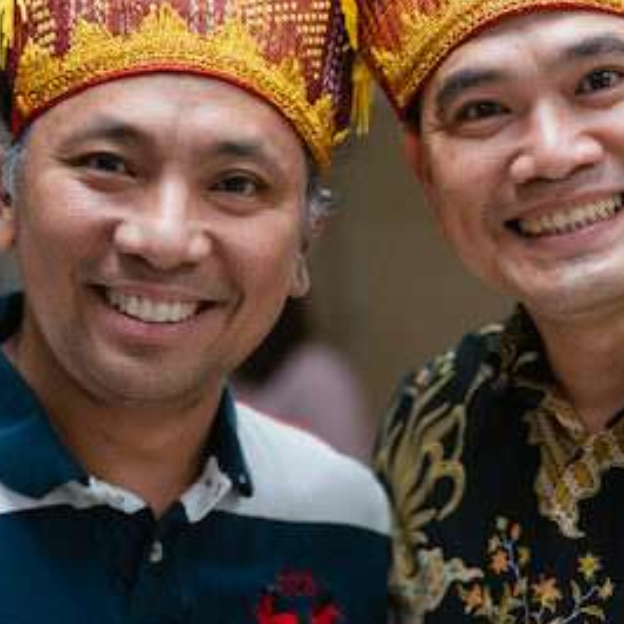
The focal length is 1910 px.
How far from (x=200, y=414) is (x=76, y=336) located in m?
0.15

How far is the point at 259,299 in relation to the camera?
5.16 ft

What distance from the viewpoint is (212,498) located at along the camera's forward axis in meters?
1.63

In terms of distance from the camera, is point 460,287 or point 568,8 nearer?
point 568,8

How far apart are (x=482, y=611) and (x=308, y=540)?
7.4 inches

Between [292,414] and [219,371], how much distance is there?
319 cm

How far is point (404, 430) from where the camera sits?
1.82m

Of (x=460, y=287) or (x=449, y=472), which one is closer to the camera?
(x=449, y=472)

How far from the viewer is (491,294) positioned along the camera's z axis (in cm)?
569

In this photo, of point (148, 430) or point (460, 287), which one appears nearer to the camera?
point (148, 430)

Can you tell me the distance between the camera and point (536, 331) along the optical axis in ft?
5.38

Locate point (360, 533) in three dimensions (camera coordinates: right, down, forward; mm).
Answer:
(44, 204, 1745)

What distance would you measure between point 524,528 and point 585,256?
0.25 meters

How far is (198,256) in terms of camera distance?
1.51 m

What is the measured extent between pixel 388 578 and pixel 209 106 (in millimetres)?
481

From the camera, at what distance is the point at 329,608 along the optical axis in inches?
66.4

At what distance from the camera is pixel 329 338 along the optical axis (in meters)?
6.09

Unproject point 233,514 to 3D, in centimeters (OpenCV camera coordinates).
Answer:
(-7, 18, 167)

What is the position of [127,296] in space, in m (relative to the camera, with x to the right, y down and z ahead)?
(-0.15, -0.01, 1.52)

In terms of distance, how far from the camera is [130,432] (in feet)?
5.24

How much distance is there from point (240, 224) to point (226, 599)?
32cm
